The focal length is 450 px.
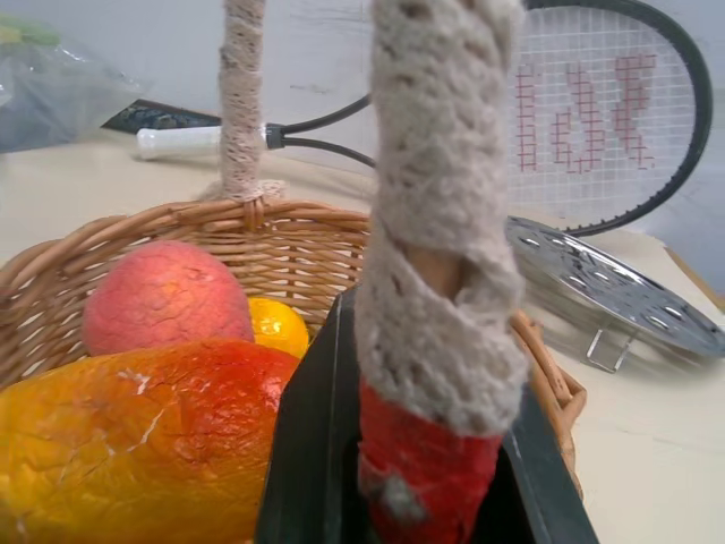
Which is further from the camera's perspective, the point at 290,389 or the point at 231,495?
the point at 231,495

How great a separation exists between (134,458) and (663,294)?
46.7 centimetres

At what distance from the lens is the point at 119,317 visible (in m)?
0.153

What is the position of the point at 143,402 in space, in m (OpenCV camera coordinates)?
(-0.052, 0.032, 0.108)

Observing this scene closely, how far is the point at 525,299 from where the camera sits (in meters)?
0.397

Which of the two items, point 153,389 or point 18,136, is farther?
point 18,136

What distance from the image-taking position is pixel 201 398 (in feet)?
0.361

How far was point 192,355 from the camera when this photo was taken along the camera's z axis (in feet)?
0.392

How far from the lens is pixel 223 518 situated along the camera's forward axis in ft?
0.339

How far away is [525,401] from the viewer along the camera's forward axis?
0.222 feet

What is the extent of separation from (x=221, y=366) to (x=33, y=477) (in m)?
0.046

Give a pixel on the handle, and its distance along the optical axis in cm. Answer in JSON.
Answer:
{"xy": [425, 486], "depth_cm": 5.7}

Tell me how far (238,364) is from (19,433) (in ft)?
0.177

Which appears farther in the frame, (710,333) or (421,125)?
(710,333)

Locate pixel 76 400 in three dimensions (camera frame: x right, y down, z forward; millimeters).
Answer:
(-70, 33, 111)

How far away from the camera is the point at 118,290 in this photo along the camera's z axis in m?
0.157

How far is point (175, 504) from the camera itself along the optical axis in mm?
100
